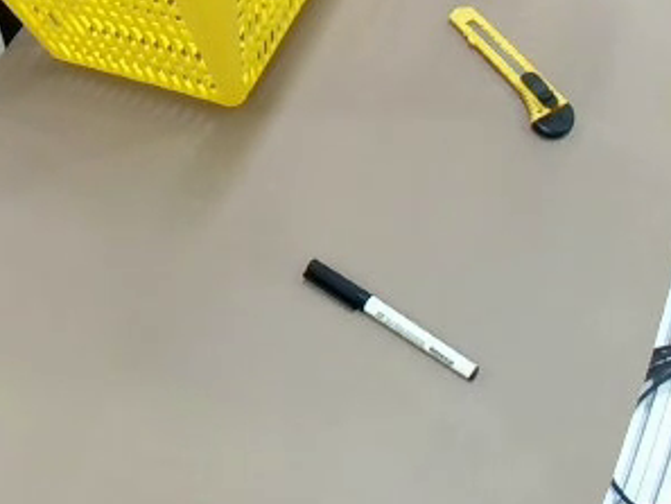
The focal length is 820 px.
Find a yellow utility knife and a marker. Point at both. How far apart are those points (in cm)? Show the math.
Yellow utility knife: pixel (552, 116), depth ~ 57.9 cm
Marker: pixel (321, 274), depth ~ 55.8 cm
Offset in the image plane ~ 21.8 cm
Depth offset = 57.9 - 55.8 = 2.1 cm
Straight-line distance = sqrt(offset in the image plane**2 + depth offset**2) = sqrt(21.8**2 + 2.1**2) = 21.9 cm
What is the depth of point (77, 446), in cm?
54.8
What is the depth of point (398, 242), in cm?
56.9
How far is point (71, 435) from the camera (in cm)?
55.2
